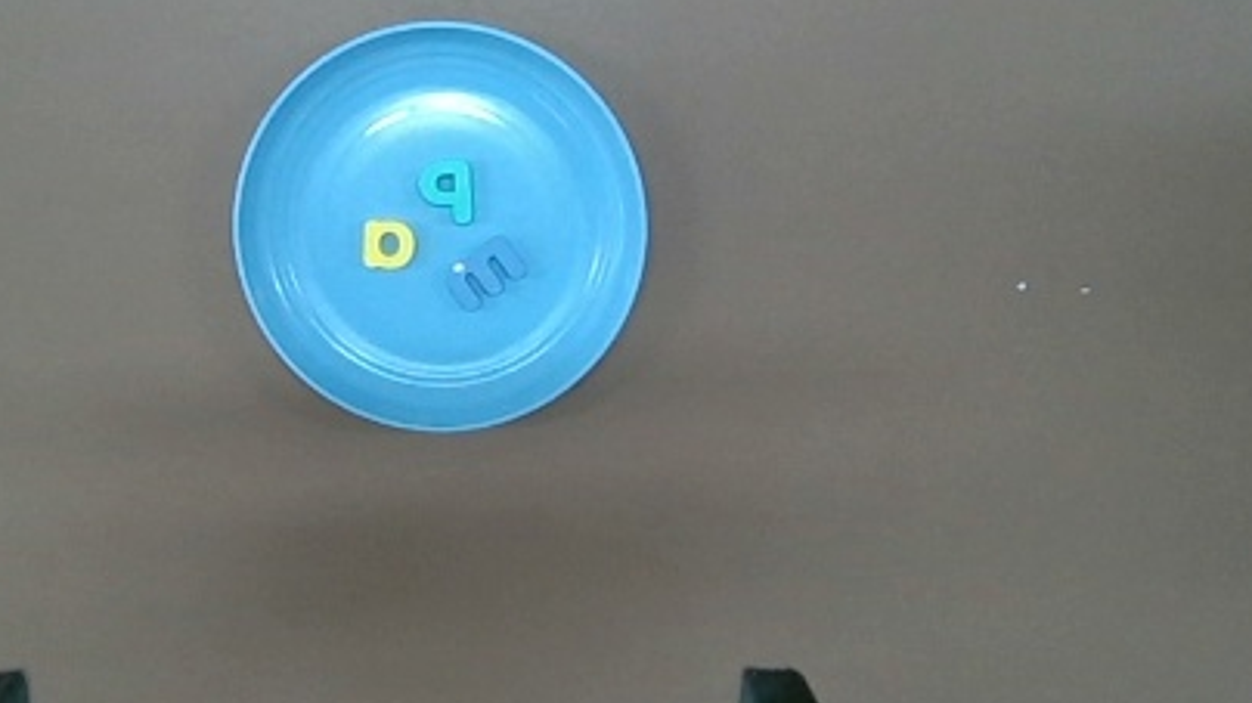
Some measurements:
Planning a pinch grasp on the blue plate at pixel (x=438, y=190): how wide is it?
7.8 inches.

